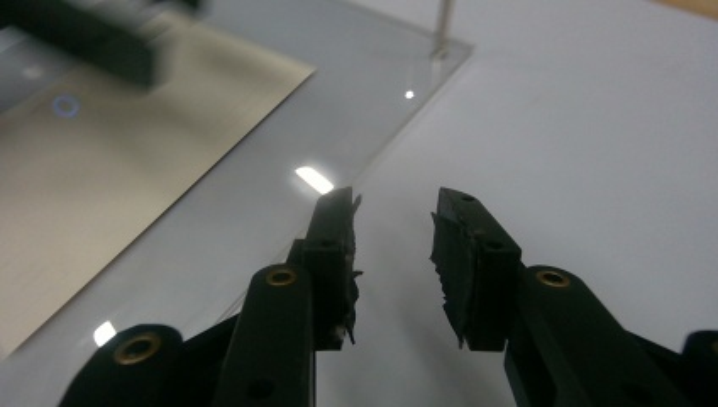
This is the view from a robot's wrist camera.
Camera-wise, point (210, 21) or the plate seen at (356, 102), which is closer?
The plate seen at (356, 102)
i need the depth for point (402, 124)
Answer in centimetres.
19.0 centimeters
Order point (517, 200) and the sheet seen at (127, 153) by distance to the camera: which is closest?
Point (517, 200)
